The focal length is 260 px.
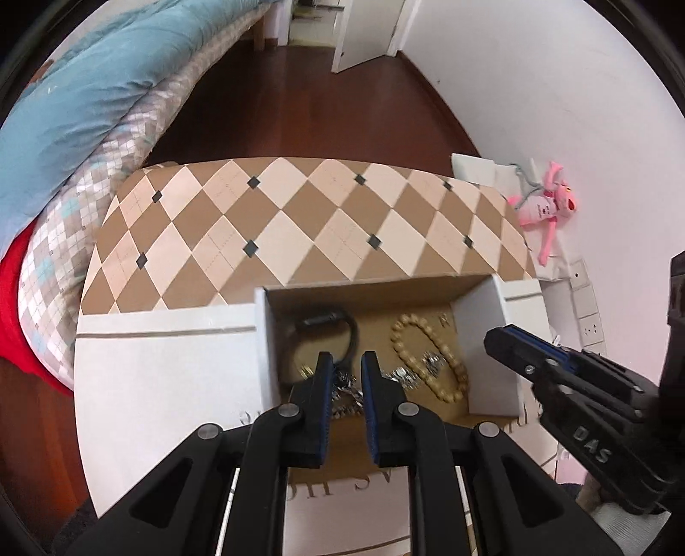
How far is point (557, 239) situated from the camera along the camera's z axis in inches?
24.89

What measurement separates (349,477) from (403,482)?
104 millimetres

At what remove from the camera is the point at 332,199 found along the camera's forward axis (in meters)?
0.273

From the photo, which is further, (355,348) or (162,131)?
(162,131)

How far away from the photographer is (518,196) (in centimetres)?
67.6

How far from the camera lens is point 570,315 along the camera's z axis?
61.7 cm

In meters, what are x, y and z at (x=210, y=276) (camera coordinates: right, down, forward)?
(-0.125, -0.014, 0.222)

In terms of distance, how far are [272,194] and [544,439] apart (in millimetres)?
446

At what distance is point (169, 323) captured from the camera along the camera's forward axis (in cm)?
19.9

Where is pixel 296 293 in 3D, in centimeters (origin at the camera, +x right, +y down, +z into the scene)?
(-3.0, 0.2, 16.6)

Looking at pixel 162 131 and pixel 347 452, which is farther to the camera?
pixel 162 131

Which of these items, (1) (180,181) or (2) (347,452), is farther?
(1) (180,181)

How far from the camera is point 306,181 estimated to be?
277 mm

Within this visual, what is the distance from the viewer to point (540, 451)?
215 millimetres

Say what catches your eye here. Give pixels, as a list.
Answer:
- bead bracelet [428,359]
- black band [338,338]
- silver chain [347,391]

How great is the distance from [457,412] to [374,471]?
125 millimetres

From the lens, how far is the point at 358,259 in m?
0.254

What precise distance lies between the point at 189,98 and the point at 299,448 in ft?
5.328
